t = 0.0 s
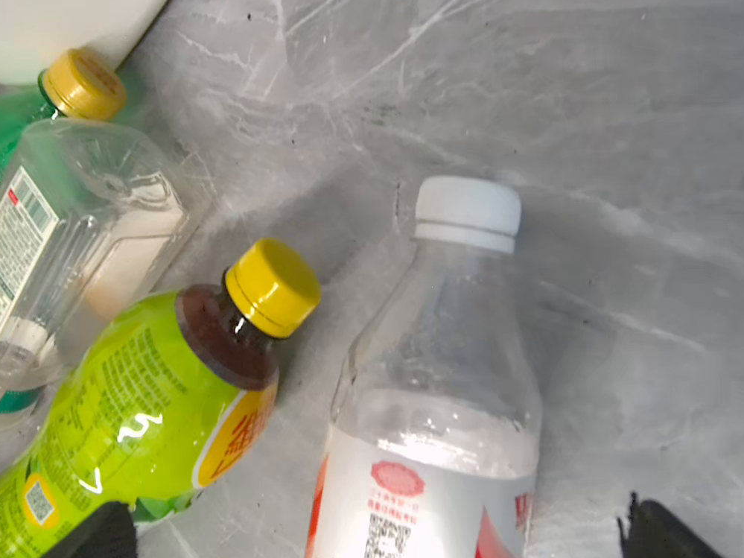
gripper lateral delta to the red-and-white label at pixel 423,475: Right: 13 mm.
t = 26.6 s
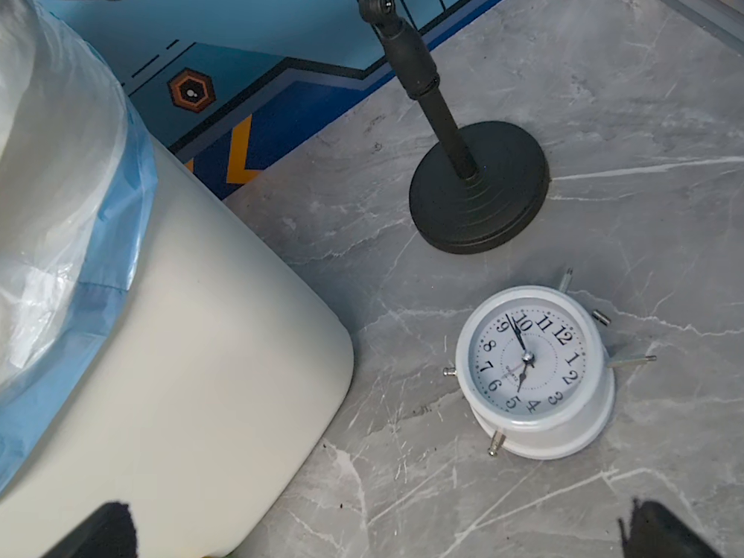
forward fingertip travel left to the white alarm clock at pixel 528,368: 162 mm.
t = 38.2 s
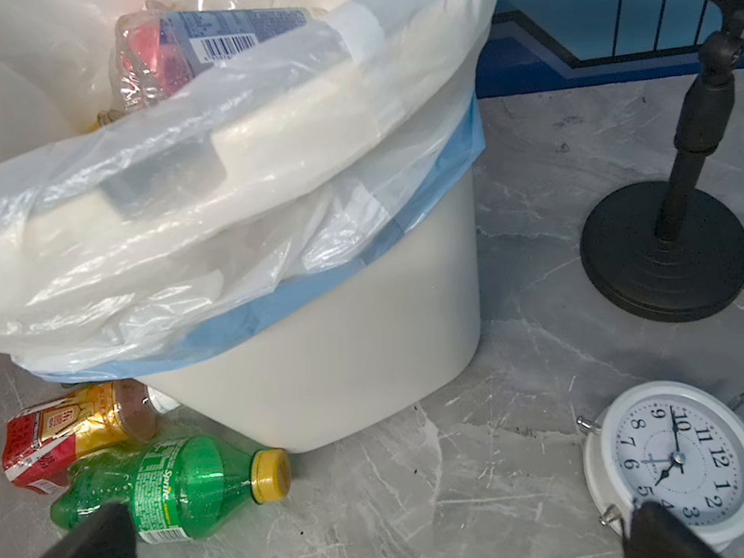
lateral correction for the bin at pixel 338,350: Left.
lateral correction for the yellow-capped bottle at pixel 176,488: Left.
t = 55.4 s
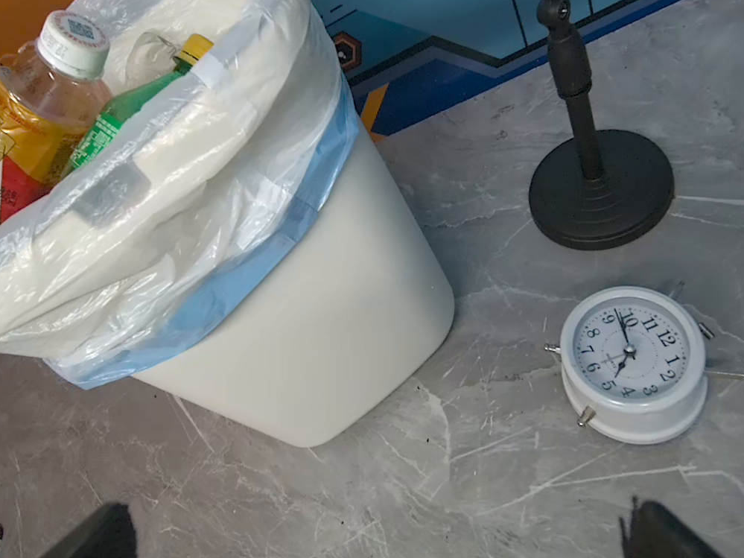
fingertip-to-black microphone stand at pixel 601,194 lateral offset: Right: 186 mm.
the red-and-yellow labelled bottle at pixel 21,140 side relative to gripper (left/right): Left.
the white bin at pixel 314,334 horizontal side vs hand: Left.
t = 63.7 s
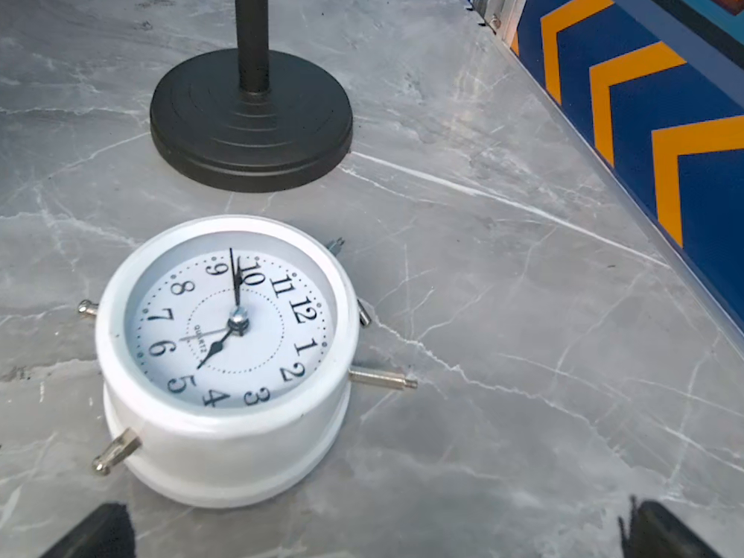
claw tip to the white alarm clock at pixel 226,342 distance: 86 mm.
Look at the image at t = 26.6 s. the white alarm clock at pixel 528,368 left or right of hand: Right.
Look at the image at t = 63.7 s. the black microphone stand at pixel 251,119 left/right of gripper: Left.
